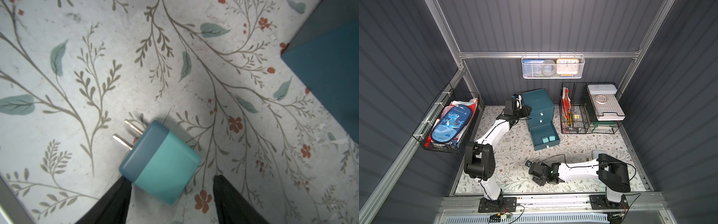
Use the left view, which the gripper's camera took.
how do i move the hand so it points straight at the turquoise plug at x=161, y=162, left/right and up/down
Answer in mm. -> 10 left, 19 up
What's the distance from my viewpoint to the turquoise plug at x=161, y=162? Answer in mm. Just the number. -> 87
